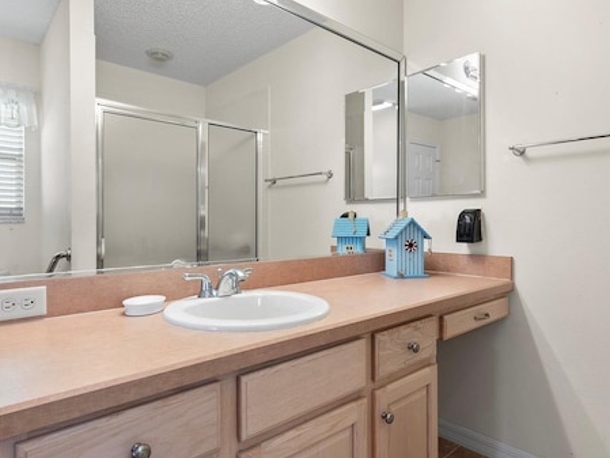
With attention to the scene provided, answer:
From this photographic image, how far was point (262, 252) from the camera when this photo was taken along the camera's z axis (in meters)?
1.58

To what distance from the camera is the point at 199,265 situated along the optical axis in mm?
1385

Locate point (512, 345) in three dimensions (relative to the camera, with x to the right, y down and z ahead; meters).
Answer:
(0.93, 0.52, 1.77)

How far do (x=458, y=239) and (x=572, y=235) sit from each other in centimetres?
44

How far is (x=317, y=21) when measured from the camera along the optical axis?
69.1 inches

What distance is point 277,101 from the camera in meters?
1.64

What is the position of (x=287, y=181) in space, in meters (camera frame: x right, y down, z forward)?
(-0.08, -0.20, 1.67)

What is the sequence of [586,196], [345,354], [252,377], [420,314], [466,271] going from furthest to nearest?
1. [466,271]
2. [586,196]
3. [420,314]
4. [345,354]
5. [252,377]

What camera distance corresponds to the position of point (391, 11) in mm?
2082

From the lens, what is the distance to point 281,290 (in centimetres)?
151

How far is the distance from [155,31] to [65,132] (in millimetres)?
457

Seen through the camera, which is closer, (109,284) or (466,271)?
(109,284)

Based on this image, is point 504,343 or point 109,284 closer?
point 109,284

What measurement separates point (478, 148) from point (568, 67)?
0.45m

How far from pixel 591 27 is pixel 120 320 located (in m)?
1.96

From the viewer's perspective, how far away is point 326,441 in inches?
39.8

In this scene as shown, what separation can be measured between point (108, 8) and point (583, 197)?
1.82 metres

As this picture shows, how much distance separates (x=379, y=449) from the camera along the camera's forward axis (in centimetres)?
115

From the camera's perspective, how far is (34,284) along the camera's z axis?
1.05 metres

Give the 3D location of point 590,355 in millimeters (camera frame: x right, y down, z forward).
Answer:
(1113, 494, 1550)

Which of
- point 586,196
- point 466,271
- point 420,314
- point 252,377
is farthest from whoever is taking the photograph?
point 466,271

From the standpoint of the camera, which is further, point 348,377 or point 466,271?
point 466,271

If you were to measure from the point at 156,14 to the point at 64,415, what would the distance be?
1.23m
